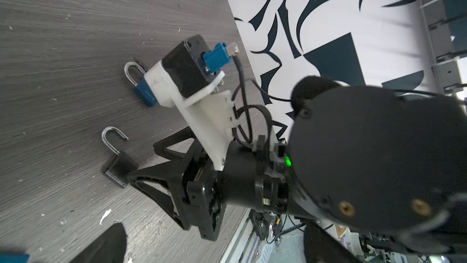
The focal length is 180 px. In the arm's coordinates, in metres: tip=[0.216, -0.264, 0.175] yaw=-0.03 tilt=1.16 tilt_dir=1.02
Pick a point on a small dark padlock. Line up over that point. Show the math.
Small dark padlock: pixel (123, 165)
Going straight down, the gripper lands at: (92, 231)
Gap right in the picture ≈ 0.013 m
Gap up in the picture ≈ 0.065 m
Picture right, in the arm's axes = (cos(yaw), sin(yaw)) = (cos(-0.03), sin(-0.03)) = (1.000, -0.030)
Picture up, in the arm's axes = (-sin(yaw), cos(yaw)) = (0.030, 1.000)
Move = gap right * picture right + gap up * picture up = 0.013 * (1.000, -0.030) + 0.065 * (0.030, 1.000) = (0.015, 0.065) m
Target = tip + move = (0.216, -0.264) + (0.015, 0.065) = (0.231, -0.199) m
Length of the move = sqrt(0.015^2 + 0.065^2) = 0.067 m
Lined up to begin with (within 0.02 m)? 0.067 >= 0.02, so no
